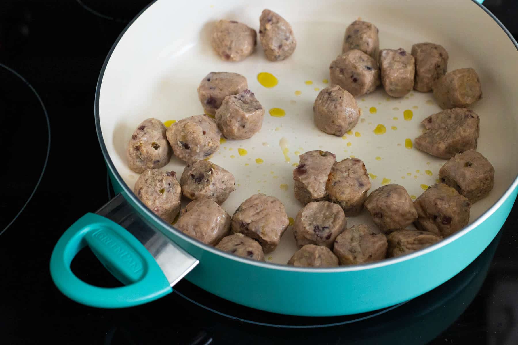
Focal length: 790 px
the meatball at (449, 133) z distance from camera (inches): 19.7
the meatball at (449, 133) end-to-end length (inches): 1.7
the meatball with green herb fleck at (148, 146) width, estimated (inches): 1.1
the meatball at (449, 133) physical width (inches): 1.1
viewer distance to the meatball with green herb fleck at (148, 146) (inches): 19.3
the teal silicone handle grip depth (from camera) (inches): 16.1
